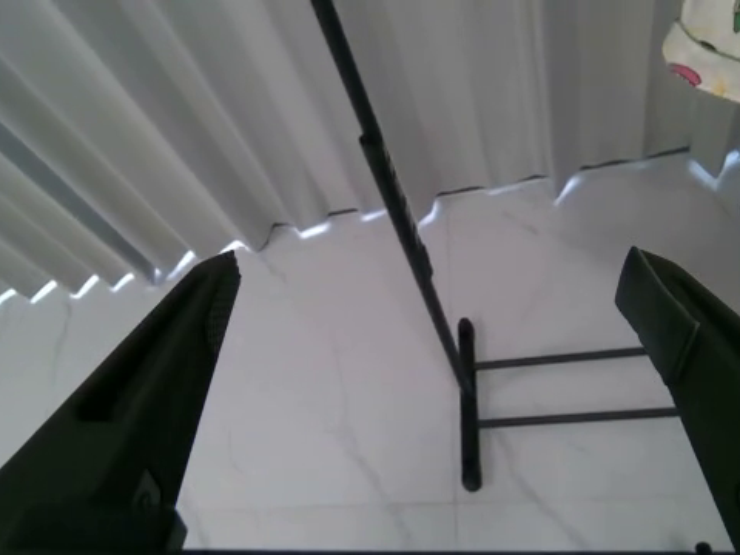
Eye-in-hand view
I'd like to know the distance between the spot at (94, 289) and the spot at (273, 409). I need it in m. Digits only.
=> 0.91
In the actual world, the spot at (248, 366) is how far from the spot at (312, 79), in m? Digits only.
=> 0.77
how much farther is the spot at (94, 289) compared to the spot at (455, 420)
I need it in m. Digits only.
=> 0.64
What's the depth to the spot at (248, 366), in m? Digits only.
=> 1.38
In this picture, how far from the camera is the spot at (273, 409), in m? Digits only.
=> 1.28
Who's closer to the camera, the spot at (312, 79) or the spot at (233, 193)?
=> spot at (312, 79)
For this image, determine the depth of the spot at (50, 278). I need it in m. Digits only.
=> 1.72
